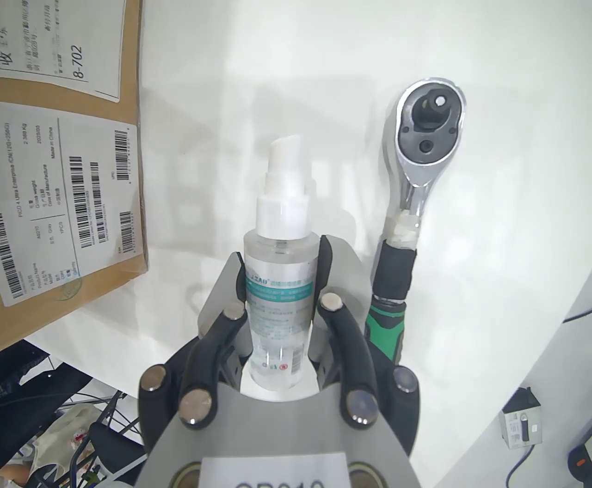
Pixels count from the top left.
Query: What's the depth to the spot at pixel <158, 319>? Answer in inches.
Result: ~9.0 inches
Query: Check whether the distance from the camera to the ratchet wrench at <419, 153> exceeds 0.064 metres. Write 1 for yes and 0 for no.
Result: 1
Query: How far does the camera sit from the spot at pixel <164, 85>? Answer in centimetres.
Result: ~14.7 centimetres
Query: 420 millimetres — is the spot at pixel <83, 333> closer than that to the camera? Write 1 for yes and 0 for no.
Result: 1
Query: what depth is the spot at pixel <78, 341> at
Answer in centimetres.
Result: ~28.0 centimetres
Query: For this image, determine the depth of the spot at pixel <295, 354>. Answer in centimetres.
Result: ~11.5 centimetres
